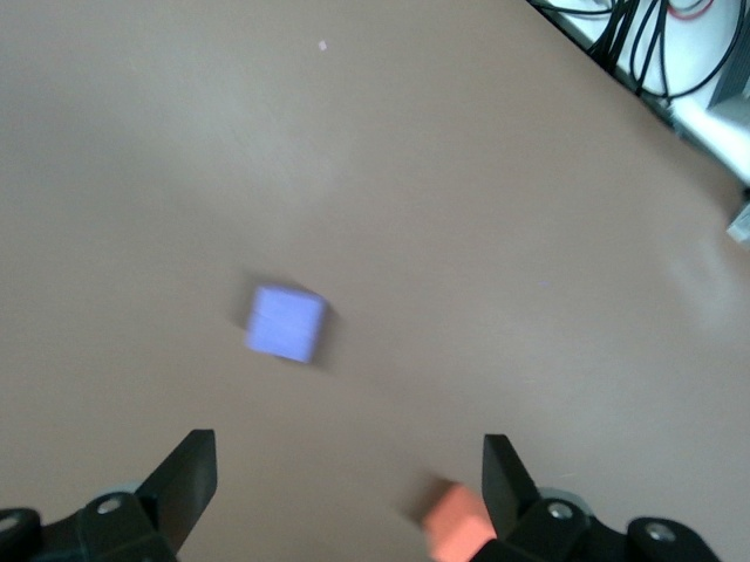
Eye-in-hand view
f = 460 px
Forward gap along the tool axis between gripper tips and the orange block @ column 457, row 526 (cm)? Still 28.0 cm.
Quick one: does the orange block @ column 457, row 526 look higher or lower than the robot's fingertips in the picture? In the picture, the orange block @ column 457, row 526 appears lower than the robot's fingertips.
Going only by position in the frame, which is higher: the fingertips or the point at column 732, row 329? The point at column 732, row 329 is higher in the frame.
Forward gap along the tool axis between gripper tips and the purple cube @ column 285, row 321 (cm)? Still 28.6 cm.
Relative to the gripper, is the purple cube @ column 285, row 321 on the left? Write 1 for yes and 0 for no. 1
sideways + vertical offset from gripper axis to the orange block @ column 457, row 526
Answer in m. It's 0.090 m right and 0.209 m down.
